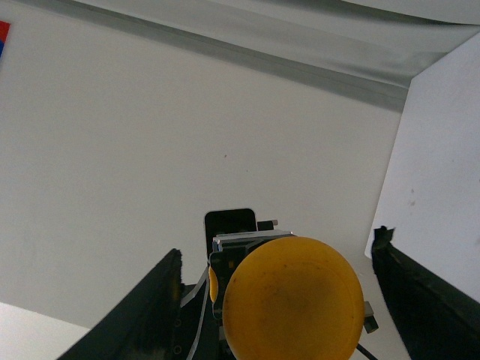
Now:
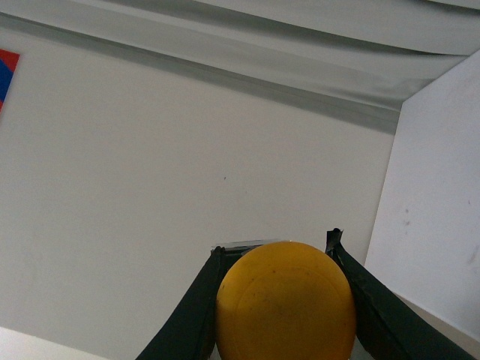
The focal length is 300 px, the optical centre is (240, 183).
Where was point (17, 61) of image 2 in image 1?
[8, 30]
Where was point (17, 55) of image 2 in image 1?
[8, 25]
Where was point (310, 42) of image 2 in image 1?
[317, 11]
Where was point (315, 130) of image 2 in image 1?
[319, 108]
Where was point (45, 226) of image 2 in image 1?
[42, 204]
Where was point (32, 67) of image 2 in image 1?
[24, 37]
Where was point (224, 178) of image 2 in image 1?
[225, 156]
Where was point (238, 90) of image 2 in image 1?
[240, 64]
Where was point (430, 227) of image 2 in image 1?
[437, 207]
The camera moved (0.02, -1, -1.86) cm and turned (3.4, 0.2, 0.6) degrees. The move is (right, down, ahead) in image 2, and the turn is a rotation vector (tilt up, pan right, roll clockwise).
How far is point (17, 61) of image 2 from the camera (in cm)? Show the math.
Same point in image 1: (8, 30)
Lens distortion: small
Without the rotation = (8, 30) rotated by (-3.4, -0.2, -0.6) degrees = (11, 54)
Parallax in y = 54 - 61 = -7 px, too small to triangulate
Depth by eye ~ 81.9 cm
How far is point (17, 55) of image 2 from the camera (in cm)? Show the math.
Same point in image 1: (8, 25)
Lens distortion: small
Without the rotation = (8, 25) rotated by (-3.4, -0.2, -0.6) degrees = (11, 49)
Parallax in x = 11 - 17 = -6 px, too small to triangulate
Depth by eye ~ 82.0 cm
